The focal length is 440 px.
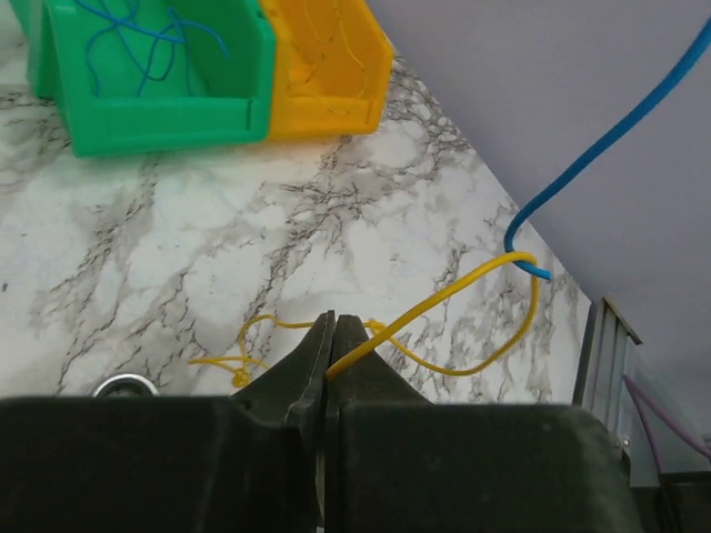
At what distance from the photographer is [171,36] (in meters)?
0.316

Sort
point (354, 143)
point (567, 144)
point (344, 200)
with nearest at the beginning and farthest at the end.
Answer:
point (344, 200), point (354, 143), point (567, 144)

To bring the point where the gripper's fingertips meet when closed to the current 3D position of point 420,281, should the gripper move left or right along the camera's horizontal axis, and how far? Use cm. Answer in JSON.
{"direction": "right", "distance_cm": 6.2}

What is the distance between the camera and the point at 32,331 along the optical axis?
0.204 metres

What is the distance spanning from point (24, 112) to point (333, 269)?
21.0cm

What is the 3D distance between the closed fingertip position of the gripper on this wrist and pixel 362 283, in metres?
0.197

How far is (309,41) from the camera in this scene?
1.295 feet

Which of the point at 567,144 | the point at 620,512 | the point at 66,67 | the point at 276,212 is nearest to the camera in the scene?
the point at 620,512

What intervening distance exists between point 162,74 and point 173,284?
15.4cm

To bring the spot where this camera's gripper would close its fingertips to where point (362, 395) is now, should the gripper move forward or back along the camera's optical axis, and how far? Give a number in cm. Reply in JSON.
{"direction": "back", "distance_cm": 7.0}

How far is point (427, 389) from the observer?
34.6 cm

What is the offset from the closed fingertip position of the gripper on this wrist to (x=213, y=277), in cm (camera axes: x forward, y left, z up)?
(12.1, 8.4, 1.5)

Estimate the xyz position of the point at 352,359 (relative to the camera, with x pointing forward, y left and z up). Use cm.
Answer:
(10.1, 0.1, -2.0)

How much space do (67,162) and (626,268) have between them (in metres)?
0.615

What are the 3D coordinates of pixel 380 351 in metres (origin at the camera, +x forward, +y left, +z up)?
(0.329, -0.017, -0.060)

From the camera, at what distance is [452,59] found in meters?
0.525

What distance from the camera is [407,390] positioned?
8.4 cm

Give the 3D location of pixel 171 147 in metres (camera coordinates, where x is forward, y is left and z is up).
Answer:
(0.254, 0.110, 0.073)

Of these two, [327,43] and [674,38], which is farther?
[674,38]

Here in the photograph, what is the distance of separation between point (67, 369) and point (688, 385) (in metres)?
0.751

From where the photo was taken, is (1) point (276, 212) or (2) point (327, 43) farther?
(2) point (327, 43)

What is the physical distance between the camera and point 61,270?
0.221m

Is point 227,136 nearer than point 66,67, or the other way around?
point 66,67

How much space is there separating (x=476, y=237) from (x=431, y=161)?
9.6cm

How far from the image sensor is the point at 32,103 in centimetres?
24.3

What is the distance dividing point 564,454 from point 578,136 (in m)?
0.564

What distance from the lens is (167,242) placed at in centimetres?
26.0
